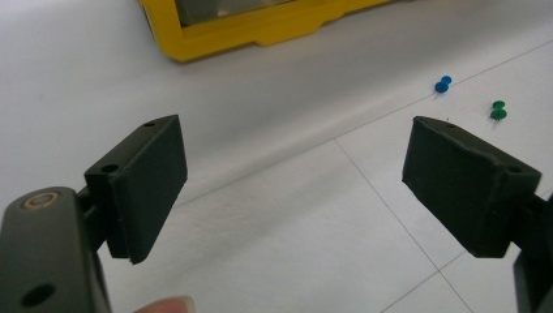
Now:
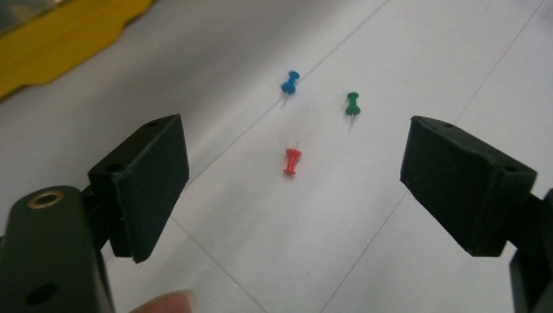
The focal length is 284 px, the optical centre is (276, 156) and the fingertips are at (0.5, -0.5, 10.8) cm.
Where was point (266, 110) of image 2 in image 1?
[420, 98]
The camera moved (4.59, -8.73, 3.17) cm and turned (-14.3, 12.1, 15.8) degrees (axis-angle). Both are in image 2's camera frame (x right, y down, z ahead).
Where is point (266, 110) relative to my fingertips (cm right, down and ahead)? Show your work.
In image 1: (420, 98)
Lens distortion: small
With the camera's turn undone = (420, 98) rotated by (14.3, -12.1, -15.8) degrees = (331, -4)
Parallax in y = -4 − 110 = -114 px
Pixels from centre = -4 − 156 = -160 px
Depth = (focal length × move down − pixels from centre × move ahead) / parallax = (284 × (-8.73) − (-160) × 3.17) / (-114) = (-2479.32 − (-507.2)) / (-114) = -1972.12 / (-114) = 17.3 cm
Right of the camera = (x − centre x) × depth / focal length = (266 − 276) × 17.3 / 284 = -0.6 cm
Down from the camera = (y − centre y) × depth / focal length = (110 − 156) × 17.3 / 284 = -2.8 cm
From the fingertips = (right, down, depth) − fingertips = (-0.6, -2.8, 17.3) − (0.5, -0.5, 10.8) = (-1.1, -2.3, 6.5) cm
Between the fingers? no
